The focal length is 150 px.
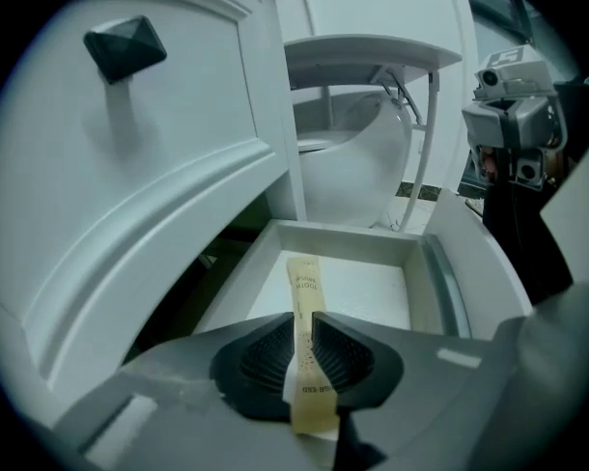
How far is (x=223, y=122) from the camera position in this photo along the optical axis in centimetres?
7.7

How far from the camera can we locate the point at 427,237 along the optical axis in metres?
0.160

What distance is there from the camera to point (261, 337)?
0.214ft

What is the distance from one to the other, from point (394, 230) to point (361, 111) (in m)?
0.572

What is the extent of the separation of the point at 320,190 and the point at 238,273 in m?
0.457

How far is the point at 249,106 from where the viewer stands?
9.4 cm

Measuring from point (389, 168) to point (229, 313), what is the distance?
63.2cm

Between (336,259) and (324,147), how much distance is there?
0.396 metres

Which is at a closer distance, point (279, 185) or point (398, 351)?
point (398, 351)

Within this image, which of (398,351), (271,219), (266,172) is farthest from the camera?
(271,219)

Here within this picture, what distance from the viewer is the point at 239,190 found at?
0.326 feet

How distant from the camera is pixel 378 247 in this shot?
7.65 inches

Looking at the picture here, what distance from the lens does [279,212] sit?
0.241 m

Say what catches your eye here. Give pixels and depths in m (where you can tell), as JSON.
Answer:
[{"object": "open drawer", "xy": [345, 240], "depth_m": 0.207}, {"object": "dark faceted knob", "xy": [126, 47]}]

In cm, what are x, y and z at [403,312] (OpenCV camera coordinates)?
(14.4, 10.2, 15.3)

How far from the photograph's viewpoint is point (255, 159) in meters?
0.112

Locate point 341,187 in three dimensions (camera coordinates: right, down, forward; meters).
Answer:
(0.177, -0.182, 0.523)

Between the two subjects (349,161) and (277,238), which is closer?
(277,238)
